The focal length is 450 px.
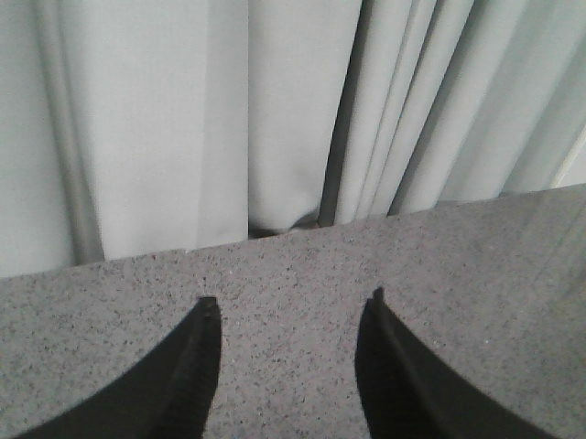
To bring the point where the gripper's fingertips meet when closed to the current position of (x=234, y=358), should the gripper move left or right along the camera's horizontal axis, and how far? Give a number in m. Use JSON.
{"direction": "left", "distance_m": 0.039}

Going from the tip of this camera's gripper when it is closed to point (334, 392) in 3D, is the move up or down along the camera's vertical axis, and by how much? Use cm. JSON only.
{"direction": "down", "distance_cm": 9.4}

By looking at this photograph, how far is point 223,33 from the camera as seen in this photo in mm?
288

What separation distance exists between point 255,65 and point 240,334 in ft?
0.689

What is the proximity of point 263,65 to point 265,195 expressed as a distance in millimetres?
134

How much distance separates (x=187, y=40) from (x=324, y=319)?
0.223m

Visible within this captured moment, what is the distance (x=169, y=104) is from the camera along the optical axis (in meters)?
0.302

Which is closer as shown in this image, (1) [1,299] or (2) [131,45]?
(2) [131,45]

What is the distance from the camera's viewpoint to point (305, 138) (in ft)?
1.402

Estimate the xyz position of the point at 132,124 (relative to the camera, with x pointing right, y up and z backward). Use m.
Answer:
(-0.109, 0.052, -0.306)

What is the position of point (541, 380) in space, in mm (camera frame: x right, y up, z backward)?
(190, -137, -350)

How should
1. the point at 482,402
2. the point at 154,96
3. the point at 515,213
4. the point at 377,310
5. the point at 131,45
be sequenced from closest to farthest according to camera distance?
the point at 482,402
the point at 377,310
the point at 131,45
the point at 154,96
the point at 515,213

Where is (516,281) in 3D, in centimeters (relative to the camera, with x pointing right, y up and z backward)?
(22.1, -7.9, -45.0)

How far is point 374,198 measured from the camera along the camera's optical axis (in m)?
0.507

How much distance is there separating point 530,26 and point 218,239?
1.263 feet

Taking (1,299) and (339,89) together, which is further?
(339,89)

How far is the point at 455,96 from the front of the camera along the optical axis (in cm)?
47.6

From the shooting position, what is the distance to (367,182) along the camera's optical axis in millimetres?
479

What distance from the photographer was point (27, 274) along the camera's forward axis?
1.069ft

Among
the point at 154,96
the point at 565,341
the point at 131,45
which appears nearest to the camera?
the point at 131,45

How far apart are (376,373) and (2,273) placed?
12.41 inches

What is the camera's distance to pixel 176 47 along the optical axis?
0.918 feet

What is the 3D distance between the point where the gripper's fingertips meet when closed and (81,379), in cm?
21.4

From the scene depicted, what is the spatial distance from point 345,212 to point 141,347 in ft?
0.852

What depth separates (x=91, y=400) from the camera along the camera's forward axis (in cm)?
6.7

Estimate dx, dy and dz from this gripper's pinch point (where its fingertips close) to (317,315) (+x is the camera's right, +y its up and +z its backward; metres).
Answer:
(0.019, -0.056, -0.239)

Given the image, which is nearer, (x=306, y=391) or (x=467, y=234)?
(x=306, y=391)
